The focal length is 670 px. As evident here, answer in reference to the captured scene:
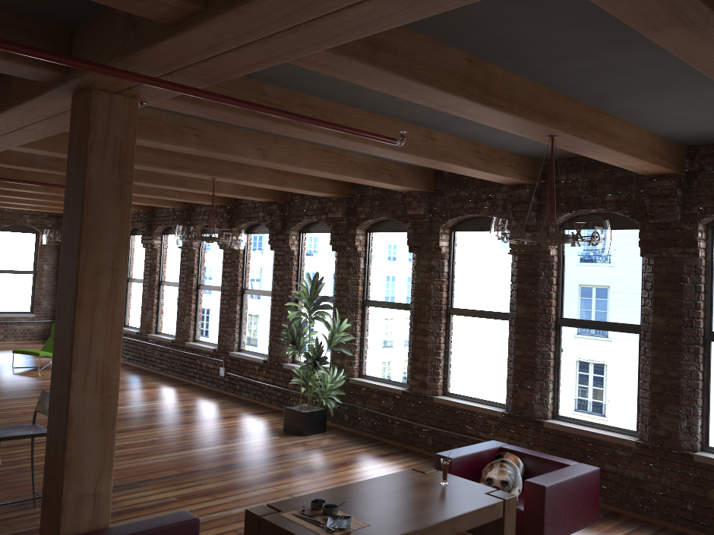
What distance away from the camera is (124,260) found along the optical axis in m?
3.96

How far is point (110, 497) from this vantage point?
396 cm

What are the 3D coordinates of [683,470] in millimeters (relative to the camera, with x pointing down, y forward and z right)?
(1773, 5962, 2864)

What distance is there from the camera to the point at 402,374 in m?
8.65

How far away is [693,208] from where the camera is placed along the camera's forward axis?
5921 mm

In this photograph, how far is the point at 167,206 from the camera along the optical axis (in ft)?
39.9

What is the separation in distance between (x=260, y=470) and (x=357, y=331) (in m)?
2.59

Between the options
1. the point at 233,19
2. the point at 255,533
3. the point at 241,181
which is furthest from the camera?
the point at 241,181

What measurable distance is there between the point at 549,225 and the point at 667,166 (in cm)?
213

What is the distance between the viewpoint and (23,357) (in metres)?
14.1

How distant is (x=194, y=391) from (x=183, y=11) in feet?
30.7

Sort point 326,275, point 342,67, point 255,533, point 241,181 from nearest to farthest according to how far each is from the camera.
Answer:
point 342,67
point 255,533
point 241,181
point 326,275

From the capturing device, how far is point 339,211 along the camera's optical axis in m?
9.07

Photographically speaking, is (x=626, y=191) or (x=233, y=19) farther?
(x=626, y=191)

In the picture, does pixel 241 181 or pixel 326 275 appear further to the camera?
pixel 326 275

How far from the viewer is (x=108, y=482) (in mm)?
3950

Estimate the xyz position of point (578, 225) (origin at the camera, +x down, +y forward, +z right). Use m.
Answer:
(-0.26, 4.24, 1.40)

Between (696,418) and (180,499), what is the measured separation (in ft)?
15.2

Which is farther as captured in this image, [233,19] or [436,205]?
[436,205]

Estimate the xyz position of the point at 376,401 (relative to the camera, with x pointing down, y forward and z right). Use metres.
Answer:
(1.72, 8.73, 0.25)

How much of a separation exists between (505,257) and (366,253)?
2221 mm

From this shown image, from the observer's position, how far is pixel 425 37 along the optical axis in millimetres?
3529

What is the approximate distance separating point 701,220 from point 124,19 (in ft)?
16.4
